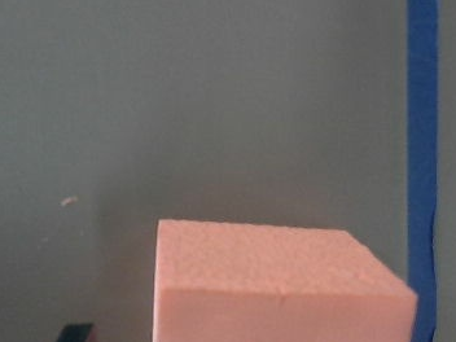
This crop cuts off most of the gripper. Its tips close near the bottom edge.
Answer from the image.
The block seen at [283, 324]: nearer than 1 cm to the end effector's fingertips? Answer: No
